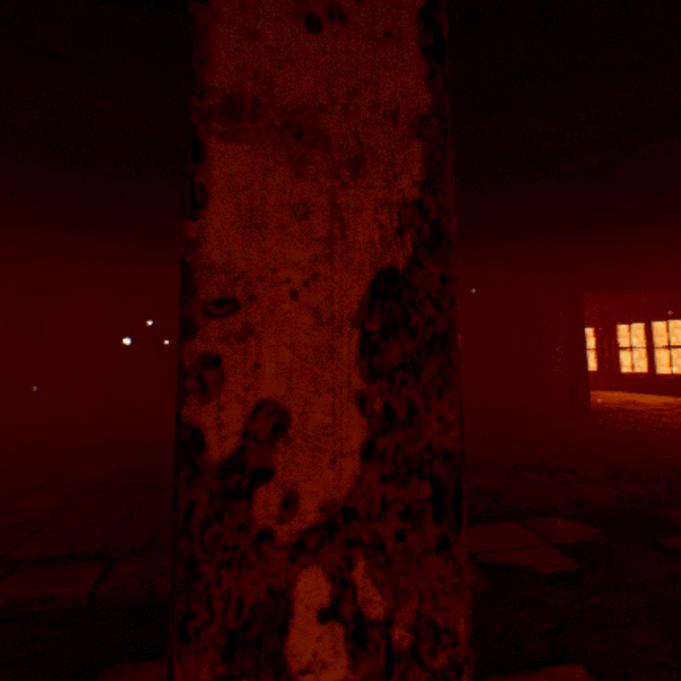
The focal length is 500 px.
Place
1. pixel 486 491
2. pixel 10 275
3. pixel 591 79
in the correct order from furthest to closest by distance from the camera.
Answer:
pixel 10 275 → pixel 486 491 → pixel 591 79

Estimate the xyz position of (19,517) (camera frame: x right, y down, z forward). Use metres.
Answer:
(-2.42, 1.32, 4.29)

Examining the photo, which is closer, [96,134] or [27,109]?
[27,109]

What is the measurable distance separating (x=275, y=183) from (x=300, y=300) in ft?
0.57

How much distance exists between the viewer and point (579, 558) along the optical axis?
324cm

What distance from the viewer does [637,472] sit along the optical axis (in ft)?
15.5

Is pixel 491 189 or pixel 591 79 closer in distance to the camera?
pixel 591 79

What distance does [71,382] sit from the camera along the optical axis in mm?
8025

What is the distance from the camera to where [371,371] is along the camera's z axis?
73 cm

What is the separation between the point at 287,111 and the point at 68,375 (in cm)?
831

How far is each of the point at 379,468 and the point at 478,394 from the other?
8471mm

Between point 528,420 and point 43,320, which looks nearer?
point 43,320

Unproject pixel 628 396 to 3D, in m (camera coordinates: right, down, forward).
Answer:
(7.31, 1.41, 12.29)

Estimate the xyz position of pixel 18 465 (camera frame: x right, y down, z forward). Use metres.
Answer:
(-3.68, 1.41, 6.44)

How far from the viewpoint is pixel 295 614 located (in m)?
0.71

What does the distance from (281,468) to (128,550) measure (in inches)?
128

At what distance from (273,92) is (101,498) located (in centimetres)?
476

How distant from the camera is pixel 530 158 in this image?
377cm

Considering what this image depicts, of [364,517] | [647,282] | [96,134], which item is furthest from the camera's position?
[647,282]

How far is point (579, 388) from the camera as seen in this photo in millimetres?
9070

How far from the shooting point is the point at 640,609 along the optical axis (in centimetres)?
248

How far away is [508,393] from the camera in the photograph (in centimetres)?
889

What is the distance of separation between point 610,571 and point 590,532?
38cm
